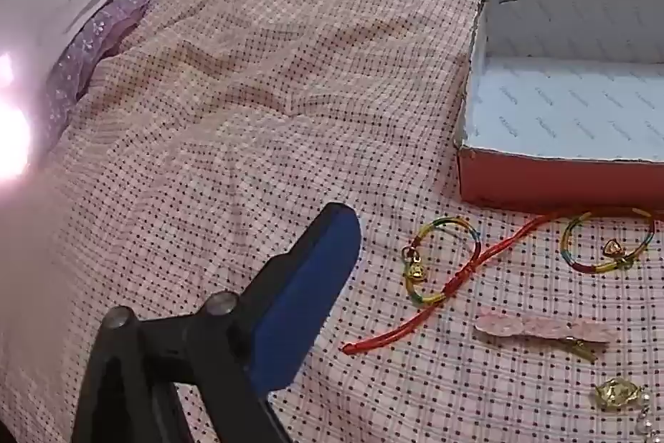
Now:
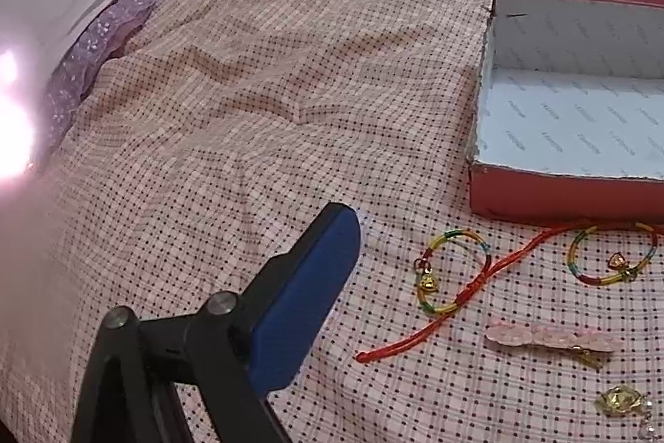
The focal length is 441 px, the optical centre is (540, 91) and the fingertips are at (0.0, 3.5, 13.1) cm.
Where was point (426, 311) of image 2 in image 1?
[414, 301]
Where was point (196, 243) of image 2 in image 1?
[186, 236]
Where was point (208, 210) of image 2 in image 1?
[198, 203]
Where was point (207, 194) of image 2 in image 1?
[198, 186]
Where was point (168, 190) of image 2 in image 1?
[159, 184]
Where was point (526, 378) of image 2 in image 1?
[517, 370]
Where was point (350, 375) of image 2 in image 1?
[335, 367]
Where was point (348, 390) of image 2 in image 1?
[333, 383]
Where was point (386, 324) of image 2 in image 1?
[373, 314]
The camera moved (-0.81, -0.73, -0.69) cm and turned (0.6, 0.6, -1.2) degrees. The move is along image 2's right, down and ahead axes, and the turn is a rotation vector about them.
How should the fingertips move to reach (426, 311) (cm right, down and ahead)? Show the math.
Same point in image 1: (414, 301)
Lens distortion: noticeable, but triangulation still works here
With the camera's turn undone = (414, 301) rotated by (-0.6, -0.6, 1.2) degrees = (404, 305)
Shift in x = 404 − 426 = -22 px
Pixels from centre = 404 − 540 = -136 px
Depth = (focal length × move right − pixels from centre × move ahead) / shift = (441 × (-0.81) − (-136) × (-0.69)) / (-22) = (-357.21 − 93.84) / (-22) = -451.05 / (-22) = 20.5 cm
Right of the camera ≈ -6.0 cm
Down from the camera ≈ 11.5 cm
Offset = (right, down, depth) − fingertips = (-6.0, 11.5, 20.5) − (0.0, 3.5, 13.1) = (-6.0, 8.0, 7.4) cm
Between the fingers? no
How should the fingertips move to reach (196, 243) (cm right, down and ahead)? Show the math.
Same point in image 1: (186, 236)
Lens distortion: too large to triangulate
Depth by eye ≈ 19.1 cm
Right of the camera ≈ -20.6 cm
Down from the camera ≈ 9.1 cm
Offset = (right, down, depth) − fingertips = (-20.6, 9.1, 19.1) − (0.0, 3.5, 13.1) = (-20.6, 5.6, 6.0) cm
Between the fingers? no
